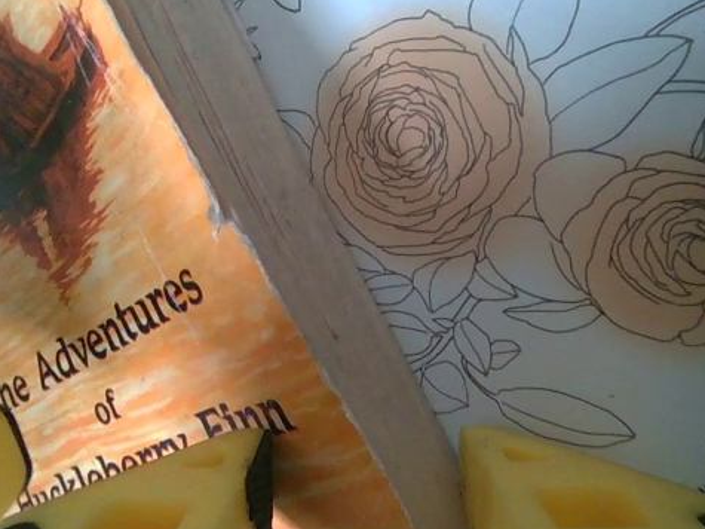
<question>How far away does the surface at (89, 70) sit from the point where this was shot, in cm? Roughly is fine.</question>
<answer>8 cm</answer>
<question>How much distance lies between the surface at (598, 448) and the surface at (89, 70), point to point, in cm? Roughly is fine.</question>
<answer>9 cm</answer>
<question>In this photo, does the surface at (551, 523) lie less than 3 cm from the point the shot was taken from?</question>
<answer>no</answer>
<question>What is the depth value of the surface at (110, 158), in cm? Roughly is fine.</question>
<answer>9 cm</answer>
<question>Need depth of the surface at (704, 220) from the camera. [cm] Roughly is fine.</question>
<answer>8 cm</answer>
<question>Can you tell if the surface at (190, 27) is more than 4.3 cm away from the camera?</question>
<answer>yes</answer>
